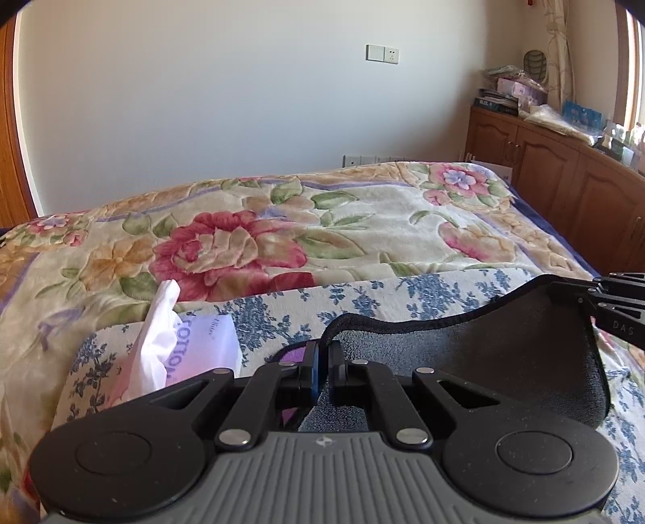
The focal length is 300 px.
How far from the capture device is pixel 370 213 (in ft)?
1.88

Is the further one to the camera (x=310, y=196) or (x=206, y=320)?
(x=310, y=196)

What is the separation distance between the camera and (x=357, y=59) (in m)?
1.11

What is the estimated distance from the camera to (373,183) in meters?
0.66

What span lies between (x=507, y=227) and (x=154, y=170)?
1.42m

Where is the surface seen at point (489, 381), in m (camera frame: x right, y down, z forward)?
(0.111, 0.070, 0.174)

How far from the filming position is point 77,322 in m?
0.30

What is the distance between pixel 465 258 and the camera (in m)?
0.46

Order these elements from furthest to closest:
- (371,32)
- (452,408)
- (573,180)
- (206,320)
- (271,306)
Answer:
(371,32)
(573,180)
(271,306)
(206,320)
(452,408)

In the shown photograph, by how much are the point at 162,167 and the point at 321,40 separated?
36.90 inches

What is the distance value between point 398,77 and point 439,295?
133.0 cm

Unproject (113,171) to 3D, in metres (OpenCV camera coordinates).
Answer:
(-1.026, -0.520, 1.119)

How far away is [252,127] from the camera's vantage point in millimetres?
1212

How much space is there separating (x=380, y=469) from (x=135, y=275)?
0.47 meters

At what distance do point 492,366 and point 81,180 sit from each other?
1710 mm

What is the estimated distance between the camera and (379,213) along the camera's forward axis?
1.875 ft

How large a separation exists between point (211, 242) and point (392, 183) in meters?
0.43

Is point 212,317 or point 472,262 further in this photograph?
point 472,262

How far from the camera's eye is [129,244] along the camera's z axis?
469 mm

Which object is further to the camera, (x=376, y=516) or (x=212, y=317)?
(x=212, y=317)

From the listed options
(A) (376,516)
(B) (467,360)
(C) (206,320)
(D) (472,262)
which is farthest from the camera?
(D) (472,262)

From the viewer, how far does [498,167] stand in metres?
1.23

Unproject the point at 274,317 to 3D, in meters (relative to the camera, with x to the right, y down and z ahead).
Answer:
(-0.055, 0.042, 0.319)
